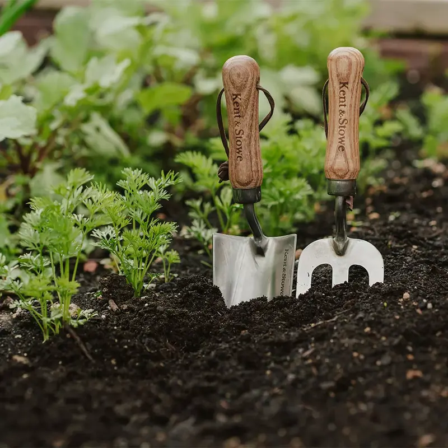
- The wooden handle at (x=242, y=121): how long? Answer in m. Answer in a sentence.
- I'd guess 0.123 metres.
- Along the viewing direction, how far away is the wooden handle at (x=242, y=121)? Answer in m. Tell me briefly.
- 0.835 metres.
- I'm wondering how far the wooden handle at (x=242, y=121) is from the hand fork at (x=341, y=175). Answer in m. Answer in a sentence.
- It's about 0.106 metres.
